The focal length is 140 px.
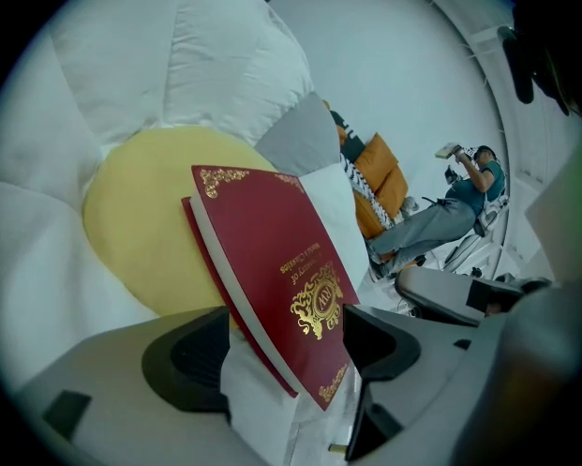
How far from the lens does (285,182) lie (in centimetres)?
18.9

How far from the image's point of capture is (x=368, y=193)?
3.056 feet

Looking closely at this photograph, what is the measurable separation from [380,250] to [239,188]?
1.295m

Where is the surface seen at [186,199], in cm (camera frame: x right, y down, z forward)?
(-11.2, -3.7, 13.1)

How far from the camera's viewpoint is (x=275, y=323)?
102 mm

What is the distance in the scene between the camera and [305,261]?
0.157 meters

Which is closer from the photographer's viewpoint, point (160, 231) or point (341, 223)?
point (160, 231)

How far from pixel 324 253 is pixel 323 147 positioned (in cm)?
37.8

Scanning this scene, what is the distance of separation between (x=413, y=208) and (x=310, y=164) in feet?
5.508

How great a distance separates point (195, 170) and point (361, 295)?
106.2 centimetres

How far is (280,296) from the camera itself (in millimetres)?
116

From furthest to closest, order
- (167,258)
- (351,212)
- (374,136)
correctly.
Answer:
1. (374,136)
2. (351,212)
3. (167,258)

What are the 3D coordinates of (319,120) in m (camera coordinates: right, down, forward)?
(0.088, -0.358, 0.378)

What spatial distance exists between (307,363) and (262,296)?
8.3cm

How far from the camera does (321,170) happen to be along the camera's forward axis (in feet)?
1.412

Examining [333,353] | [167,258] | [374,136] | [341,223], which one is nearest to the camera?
[167,258]

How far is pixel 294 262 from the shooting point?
0.143m

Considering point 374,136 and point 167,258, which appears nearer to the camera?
point 167,258

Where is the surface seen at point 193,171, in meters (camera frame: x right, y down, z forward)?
(-0.080, -0.051, 0.098)

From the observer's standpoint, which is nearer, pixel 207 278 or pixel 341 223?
pixel 207 278

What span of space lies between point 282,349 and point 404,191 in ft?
6.011

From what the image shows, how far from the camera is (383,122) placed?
1057 millimetres

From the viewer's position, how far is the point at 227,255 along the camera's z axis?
96 mm
